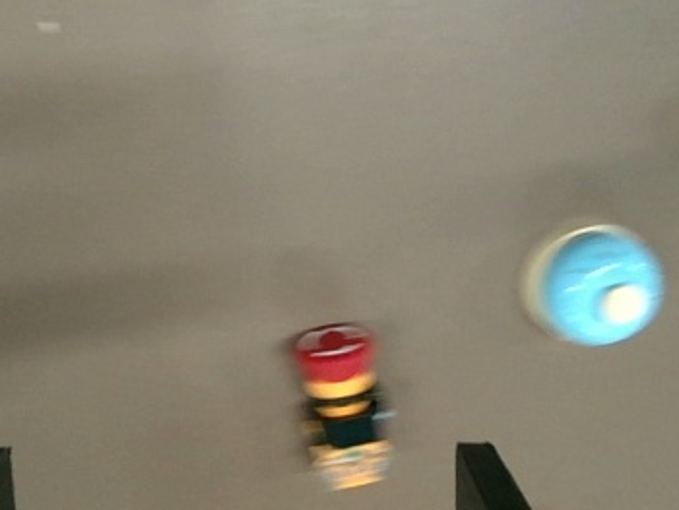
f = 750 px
Give the 3D distance separating the red button at 338,404 and the spot at pixel 489,59. A rough figure will do.

About 0.19 metres apart.

Is distance camera to the spot at pixel 241,175 smaller than 0.18 metres? Return a boolean.

False

Could you tell me how far apart the spot at pixel 241,175 and the spot at pixel 253,369 really are? A rough figure will do.

My estimate is 0.10 metres.

Tell me the distance from the viewpoint to the red button at 338,404. A rough figure will do.

It's about 0.38 metres away.

I need to know if the spot at pixel 253,369 is closer than 0.2 metres to the camera. Return a boolean.

False

